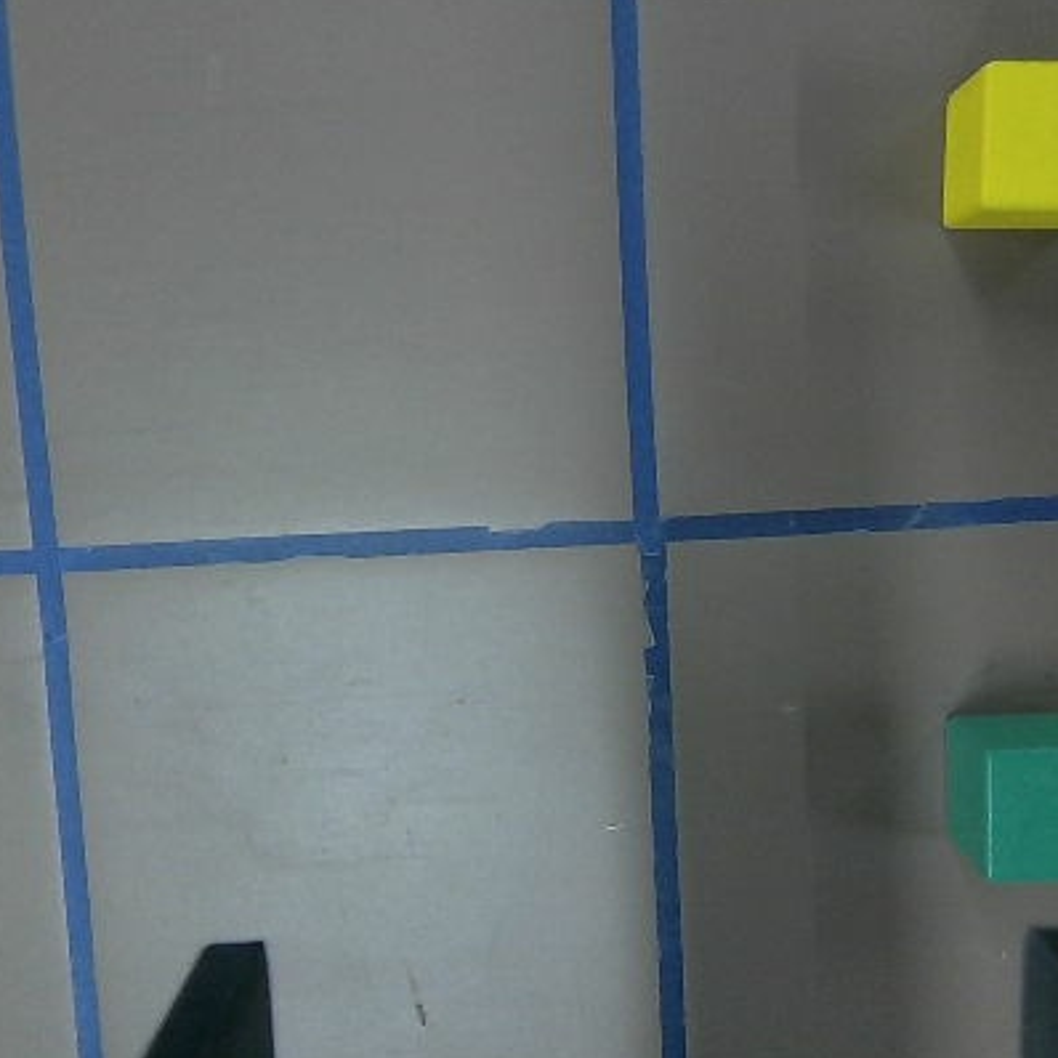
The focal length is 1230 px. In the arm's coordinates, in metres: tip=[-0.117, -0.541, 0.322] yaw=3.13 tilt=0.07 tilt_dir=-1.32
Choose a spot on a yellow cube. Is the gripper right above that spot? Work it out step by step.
Yellow cube: at (1040, 128)
Spot straight below the gripper: (595, 624)
Gap right in the image ≈ 0.154 m
Gap up in the image ≈ 0.174 m
Image right, in the arm's axes = (cos(yaw), sin(yaw)) = (cos(3.13), sin(3.13)) = (-1.000, 0.012)
Image up, in the arm's axes = (-sin(yaw), cos(yaw)) = (-0.012, -1.000)
Move = gap right × image right + gap up × image up = 0.154 × (-1.000, 0.012) + 0.174 × (-0.012, -1.000) = (-0.156, -0.172) m
Goal = tip + move = (-0.117, -0.541) + (-0.156, -0.172) = (-0.273, -0.713) m
Length of the move = √((-0.156)² + (-0.172)²) = 0.232 m
Lined up (within 0.02 m)? 0.232 ≥ 0.02, so no
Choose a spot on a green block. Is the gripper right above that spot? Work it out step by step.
Green block: at (1032, 780)
Spot straight below the gripper: (595, 624)
Gap right in the image ≈ 0.153 m
Gap up in the image ≈ -0.052 m
Image right, in the arm's axes = (cos(yaw), sin(yaw)) = (cos(3.13), sin(3.13)) = (-1.000, 0.012)
Image up, in the arm's axes = (-sin(yaw), cos(yaw)) = (-0.012, -1.000)
Move = gap right × image right + gap up × image up = 0.153 × (-1.000, 0.012) + (-0.052) × (-0.012, -1.000) = (-0.152, 0.054) m
Goal = tip + move = (-0.117, -0.541) + (-0.152, 0.054) = (-0.269, -0.487) m
Length of the move = √((-0.152)² + 0.054²) = 0.161 m
Lined up (within 0.02 m)? 0.161 ≥ 0.02, so no
